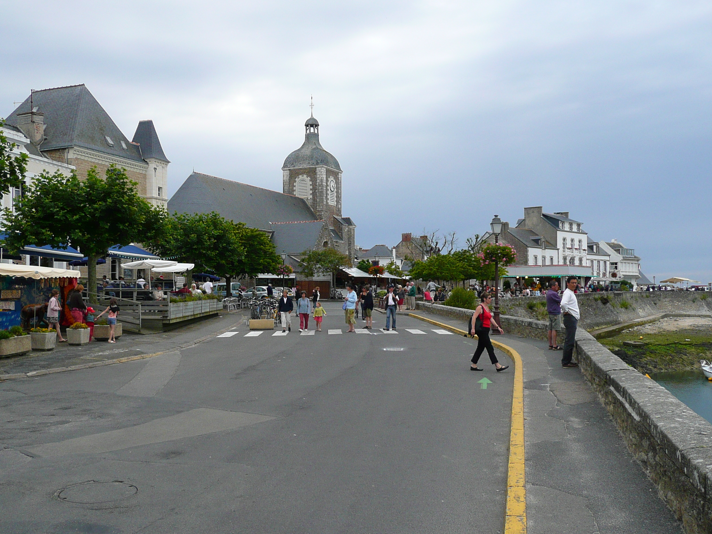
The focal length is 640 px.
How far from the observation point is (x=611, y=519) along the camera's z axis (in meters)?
4.39

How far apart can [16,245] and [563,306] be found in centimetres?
1789

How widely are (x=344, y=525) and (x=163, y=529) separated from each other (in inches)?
47.1

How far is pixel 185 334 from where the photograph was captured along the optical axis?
20.3m

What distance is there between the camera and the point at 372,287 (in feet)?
181

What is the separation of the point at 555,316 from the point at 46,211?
1639 centimetres

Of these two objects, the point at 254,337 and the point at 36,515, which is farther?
the point at 254,337

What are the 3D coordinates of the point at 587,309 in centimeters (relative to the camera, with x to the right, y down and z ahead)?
(1906, 348, 5374)

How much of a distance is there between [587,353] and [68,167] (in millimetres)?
36422

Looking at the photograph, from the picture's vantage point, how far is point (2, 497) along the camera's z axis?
4.70m

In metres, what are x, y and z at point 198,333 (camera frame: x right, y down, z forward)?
(-5.26, 2.23, 21.03)

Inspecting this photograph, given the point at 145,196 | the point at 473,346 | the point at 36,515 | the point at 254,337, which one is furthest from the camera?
the point at 145,196

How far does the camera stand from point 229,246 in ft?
129

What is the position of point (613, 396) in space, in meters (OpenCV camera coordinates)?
(2.90, 1.46, 7.37)

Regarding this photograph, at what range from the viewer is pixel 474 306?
98.2 feet

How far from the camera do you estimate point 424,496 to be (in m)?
4.83

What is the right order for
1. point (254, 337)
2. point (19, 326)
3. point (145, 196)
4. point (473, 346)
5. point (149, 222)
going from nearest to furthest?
point (19, 326)
point (473, 346)
point (254, 337)
point (149, 222)
point (145, 196)

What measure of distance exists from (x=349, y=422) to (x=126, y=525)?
3571 millimetres

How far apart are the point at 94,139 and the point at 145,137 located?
9676mm

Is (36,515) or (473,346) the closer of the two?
(36,515)

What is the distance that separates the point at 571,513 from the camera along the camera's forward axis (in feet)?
14.8

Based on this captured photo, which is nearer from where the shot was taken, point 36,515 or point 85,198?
point 36,515

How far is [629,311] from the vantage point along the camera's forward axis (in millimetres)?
58750
